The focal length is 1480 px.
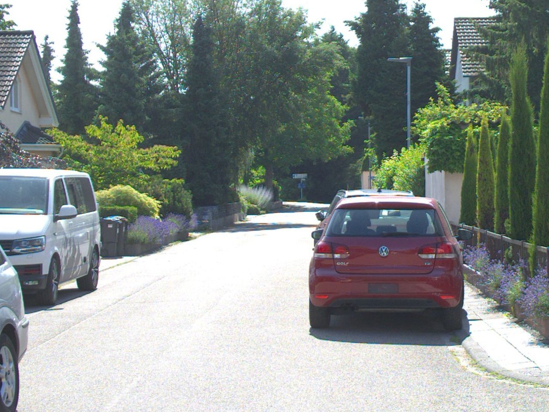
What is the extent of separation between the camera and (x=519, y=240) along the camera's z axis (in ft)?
59.7

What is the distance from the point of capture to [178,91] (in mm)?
66527

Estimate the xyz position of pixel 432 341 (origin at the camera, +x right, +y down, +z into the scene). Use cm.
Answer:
(166, 142, 1554)

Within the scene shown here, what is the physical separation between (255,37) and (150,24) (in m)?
5.07

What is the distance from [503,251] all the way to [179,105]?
4218cm

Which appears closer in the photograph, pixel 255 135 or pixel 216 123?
pixel 216 123

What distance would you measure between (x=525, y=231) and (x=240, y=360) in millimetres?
5591

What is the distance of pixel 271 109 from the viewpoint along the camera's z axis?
2662 inches

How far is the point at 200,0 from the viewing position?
214ft

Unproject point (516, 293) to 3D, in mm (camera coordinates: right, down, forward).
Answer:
(2777, 996, 16837)

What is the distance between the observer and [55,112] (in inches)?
2016

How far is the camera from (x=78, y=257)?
21.6m

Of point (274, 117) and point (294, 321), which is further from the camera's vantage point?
point (274, 117)

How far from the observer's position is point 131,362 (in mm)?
13630

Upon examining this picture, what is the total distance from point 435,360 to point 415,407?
317cm

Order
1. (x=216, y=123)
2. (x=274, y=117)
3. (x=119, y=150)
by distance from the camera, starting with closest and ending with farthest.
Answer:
(x=119, y=150) → (x=216, y=123) → (x=274, y=117)

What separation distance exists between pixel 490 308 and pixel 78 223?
6290mm

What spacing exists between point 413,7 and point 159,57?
13.3 m

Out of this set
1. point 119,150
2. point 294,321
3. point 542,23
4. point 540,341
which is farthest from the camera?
point 542,23

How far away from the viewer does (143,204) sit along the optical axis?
37392 millimetres

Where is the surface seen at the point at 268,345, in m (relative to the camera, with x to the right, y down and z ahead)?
(-0.06, 1.40, 14.85)

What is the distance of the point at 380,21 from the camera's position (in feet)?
223

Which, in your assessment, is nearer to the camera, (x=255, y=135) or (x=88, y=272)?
(x=88, y=272)
